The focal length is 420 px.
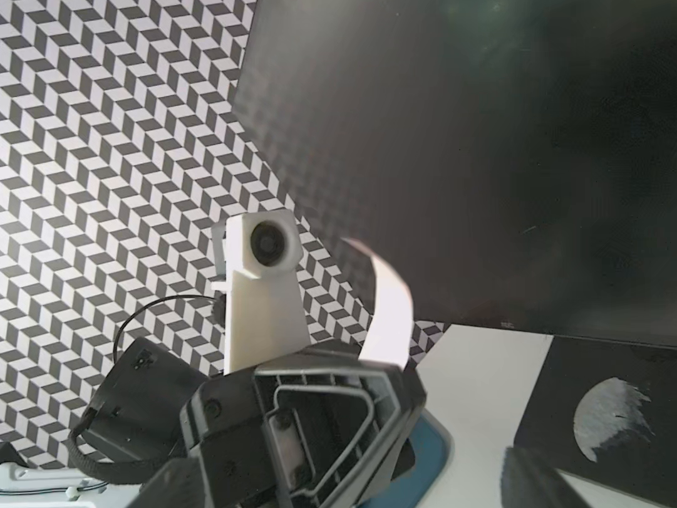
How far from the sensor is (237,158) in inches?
26.33

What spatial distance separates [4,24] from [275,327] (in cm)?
65.8

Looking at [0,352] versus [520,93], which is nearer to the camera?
[520,93]

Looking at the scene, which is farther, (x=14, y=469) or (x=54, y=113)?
(x=54, y=113)

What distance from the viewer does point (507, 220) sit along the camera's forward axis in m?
0.271

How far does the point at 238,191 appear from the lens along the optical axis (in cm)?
68.1

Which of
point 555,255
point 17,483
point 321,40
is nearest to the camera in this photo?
point 555,255

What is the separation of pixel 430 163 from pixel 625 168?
0.387 ft

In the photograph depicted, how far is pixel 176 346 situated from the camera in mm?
703

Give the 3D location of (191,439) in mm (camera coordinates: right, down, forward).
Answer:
(-66, 77, 191)

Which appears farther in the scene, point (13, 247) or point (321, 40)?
point (13, 247)

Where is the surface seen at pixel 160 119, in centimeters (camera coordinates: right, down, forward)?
(-27.7, -19.6, 63.1)

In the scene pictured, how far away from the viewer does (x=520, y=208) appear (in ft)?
0.846

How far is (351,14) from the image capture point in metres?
0.261

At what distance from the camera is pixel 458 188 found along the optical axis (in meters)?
0.287

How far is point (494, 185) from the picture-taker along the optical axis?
26.1 cm

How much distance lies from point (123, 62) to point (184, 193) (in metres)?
0.204

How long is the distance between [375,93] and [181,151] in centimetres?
45.4

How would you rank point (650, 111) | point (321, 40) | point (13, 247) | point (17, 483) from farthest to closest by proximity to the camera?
1. point (13, 247)
2. point (17, 483)
3. point (321, 40)
4. point (650, 111)

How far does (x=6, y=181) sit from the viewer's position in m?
0.597

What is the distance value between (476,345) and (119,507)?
0.516 m

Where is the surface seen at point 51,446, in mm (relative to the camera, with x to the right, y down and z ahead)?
(-475, 296, 690)

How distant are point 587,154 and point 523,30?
6.4cm
